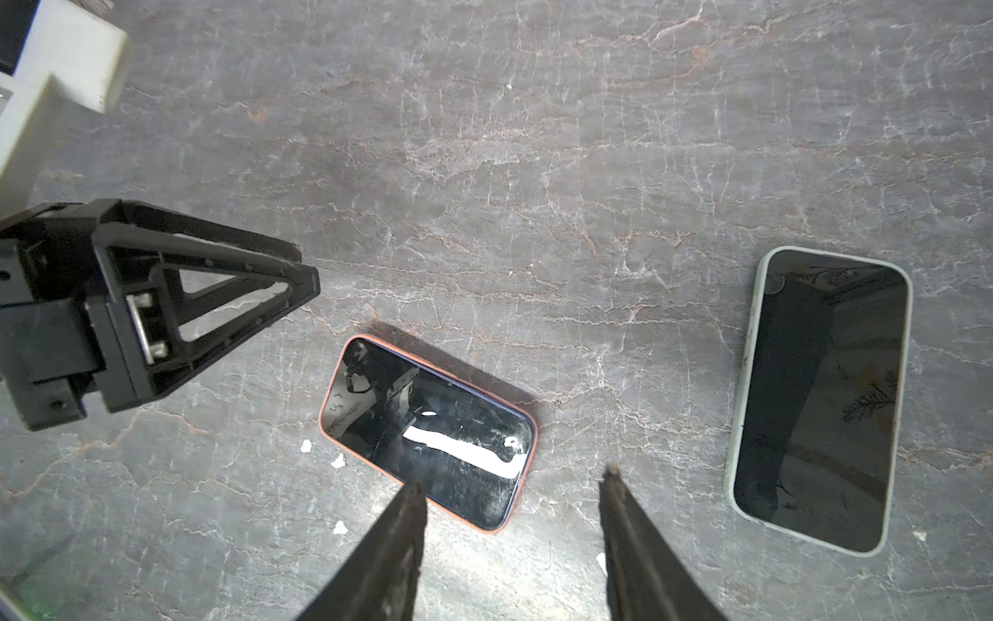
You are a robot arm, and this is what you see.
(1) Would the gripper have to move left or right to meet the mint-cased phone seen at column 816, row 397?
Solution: right
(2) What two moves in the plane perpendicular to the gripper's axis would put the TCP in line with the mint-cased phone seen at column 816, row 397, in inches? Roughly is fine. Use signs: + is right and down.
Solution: [7, 2]
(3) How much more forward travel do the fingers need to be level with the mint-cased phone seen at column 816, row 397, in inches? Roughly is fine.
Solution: 4
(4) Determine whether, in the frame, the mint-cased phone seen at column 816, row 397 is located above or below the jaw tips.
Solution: above
